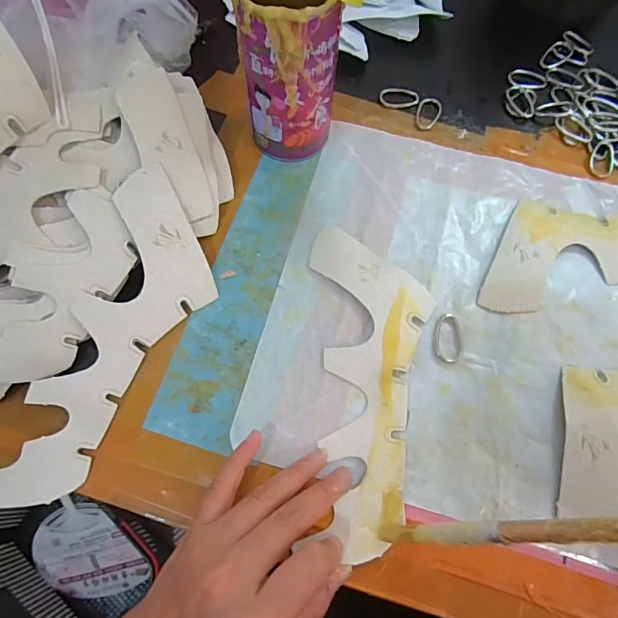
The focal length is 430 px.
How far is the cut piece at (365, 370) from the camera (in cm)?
28.2
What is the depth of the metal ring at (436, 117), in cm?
36.2
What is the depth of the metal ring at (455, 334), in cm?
29.3
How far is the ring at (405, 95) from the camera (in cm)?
36.7
